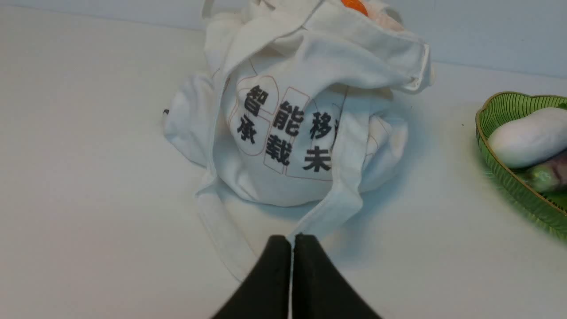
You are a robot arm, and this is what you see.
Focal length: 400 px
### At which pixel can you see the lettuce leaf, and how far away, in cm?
Lettuce leaf not visible.

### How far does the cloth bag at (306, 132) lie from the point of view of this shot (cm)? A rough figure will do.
About 26cm.

